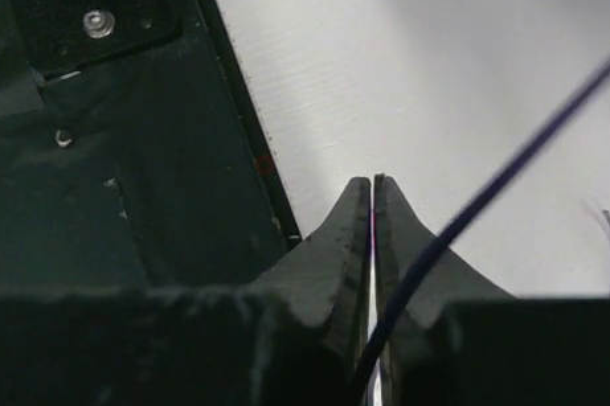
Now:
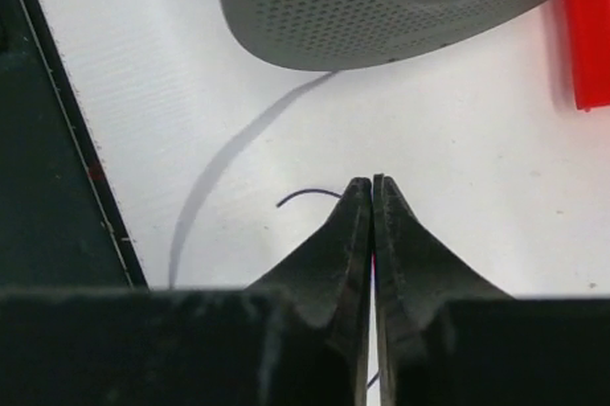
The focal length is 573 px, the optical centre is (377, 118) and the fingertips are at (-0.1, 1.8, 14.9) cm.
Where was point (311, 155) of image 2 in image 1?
[490, 149]
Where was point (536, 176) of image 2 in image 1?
out of view
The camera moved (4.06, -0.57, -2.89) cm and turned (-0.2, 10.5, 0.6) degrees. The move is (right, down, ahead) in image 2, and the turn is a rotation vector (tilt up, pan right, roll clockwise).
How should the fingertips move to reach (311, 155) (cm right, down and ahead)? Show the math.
In image 1: (490, 149)
Lens distortion: small
With the camera's turn undone = (490, 149) rotated by (0.2, -10.5, -0.6) degrees = (384, 146)
Shift in x = 384 − 311 = 73 px
Pixels from centre = 384 − 377 = 7 px
Depth = (focal length × move right − pixels from centre × move ahead) ÷ shift = (573 × 4.06 − 7 × (-2.89)) ÷ 73 = (2326.38 − (-20.23)) ÷ 73 = 2346.61 ÷ 73 = 32.1 cm
Right of the camera = (x − centre x) × depth ÷ focal length = (311 − 377) × 32.1 ÷ 573 = -3.7 cm
Down from the camera = (y − centre y) × depth ÷ focal length = (155 − 118) × 32.1 ÷ 573 = 2.1 cm
From the fingertips = (right, down, depth) − fingertips = (-3.7, 2.1, 32.1) − (-0.1, 1.8, 14.9) = (-3.6, 0.3, 17.2) cm
Between the fingers? no
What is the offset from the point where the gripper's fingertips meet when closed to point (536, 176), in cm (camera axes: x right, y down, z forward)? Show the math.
In image 1: out of view, so can't triangulate
Estimated depth ≈ 35.7 cm
Right of the camera = (x − centre x) × depth ÷ focal length = (536 − 377) × 35.7 ÷ 573 = 9.9 cm
Down from the camera = (y − centre y) × depth ÷ focal length = (176 − 118) × 35.7 ÷ 573 = 3.6 cm
From the fingertips = (right, down, depth) − fingertips = (9.9, 3.6, 35.7) − (-0.1, 1.8, 14.9) = (10.0, 1.8, 20.8) cm
Between the fingers? no
